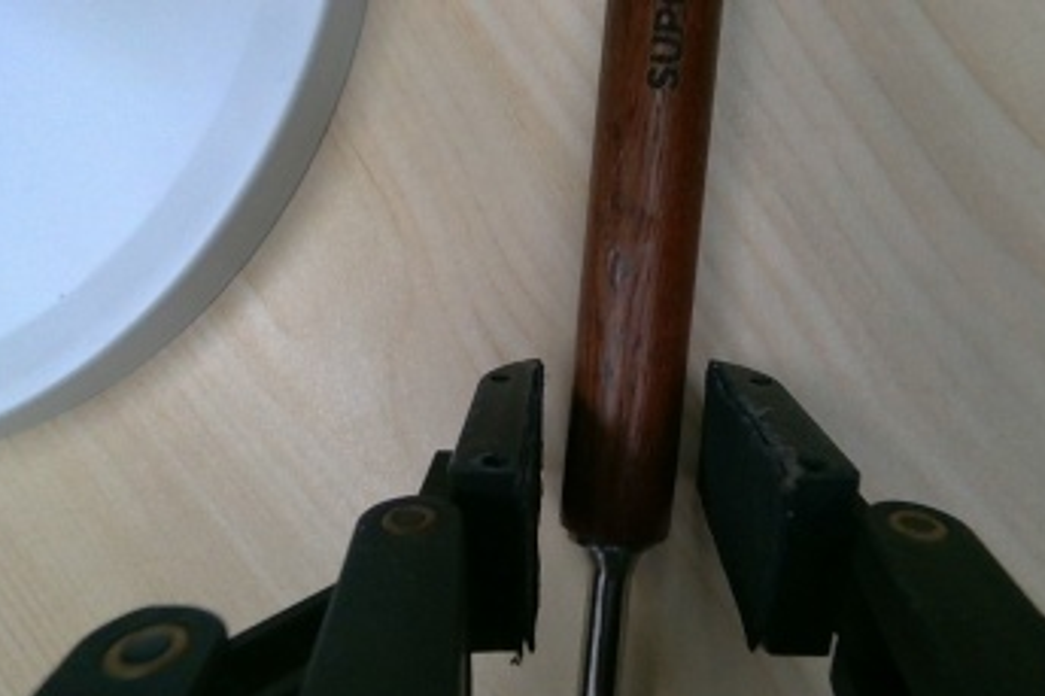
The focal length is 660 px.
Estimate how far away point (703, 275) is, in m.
0.116
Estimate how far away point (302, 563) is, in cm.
12.2
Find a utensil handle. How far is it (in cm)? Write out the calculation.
Location: (642, 275)
Edges: (584, 265), (693, 275)
Span in pixels = √((693 - 584)² + (275 - 265)²) = 109 px
Physical span ≈ 1.4 cm
Distance = focal length × physical span / span in pixels = 660 × 1.4 / 109 = 8.5 cm
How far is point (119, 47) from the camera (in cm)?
11.1
